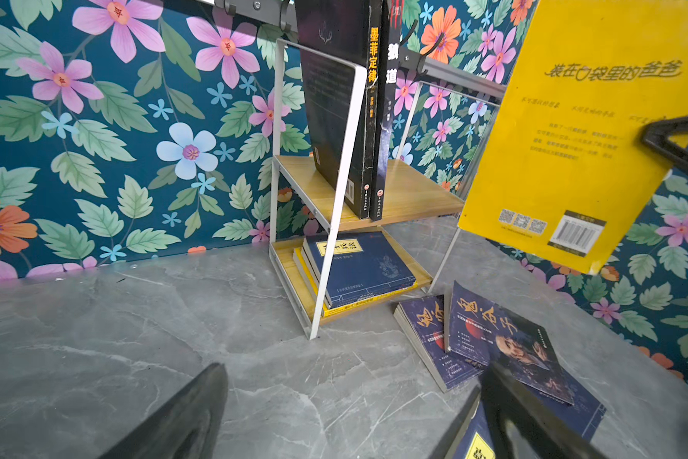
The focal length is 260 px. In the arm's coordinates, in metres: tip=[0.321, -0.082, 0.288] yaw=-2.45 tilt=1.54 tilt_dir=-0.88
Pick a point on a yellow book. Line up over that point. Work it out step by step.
Yellow book: at (624, 62)
Where the gripper would land: below the image
Gap right in the image: about 0.190 m
Gap up in the image: about 0.181 m
Image right, in the arm's axes = (cos(yaw), sin(yaw)) = (cos(-2.45), sin(-2.45)) = (-0.770, -0.638)
Image up, in the arm's axes = (-sin(yaw), cos(yaw)) = (0.638, -0.770)
Move = gap right * image right + gap up * image up = 0.190 * (-0.770, -0.638) + 0.181 * (0.638, -0.770) = (-0.031, -0.261) m
New position = tip + move = (0.321, -0.082) + (-0.031, -0.261) = (0.290, -0.343) m
Length of the move = sqrt((-0.031)^2 + (-0.261)^2) = 0.263 m
Lined up to begin with (within 0.02 m)? 0.263 >= 0.02, so no
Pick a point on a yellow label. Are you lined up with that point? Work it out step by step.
Yellow label: at (343, 245)
Where the gripper would land: below the image
Gap right in the image: about 0.016 m
Gap up in the image: about 0.362 m
Image right, in the arm's axes = (cos(yaw), sin(yaw)) = (cos(-2.45), sin(-2.45)) = (-0.770, -0.638)
Image up, in the arm's axes = (-sin(yaw), cos(yaw)) = (0.638, -0.770)
Move = gap right * image right + gap up * image up = 0.016 * (-0.770, -0.638) + 0.362 * (0.638, -0.770) = (0.219, -0.289) m
New position = tip + move = (0.321, -0.082) + (0.219, -0.289) = (0.540, -0.371) m
Length of the move = sqrt(0.219^2 + (-0.289)^2) = 0.363 m
Lined up (within 0.02 m)? 0.363 >= 0.02, so no
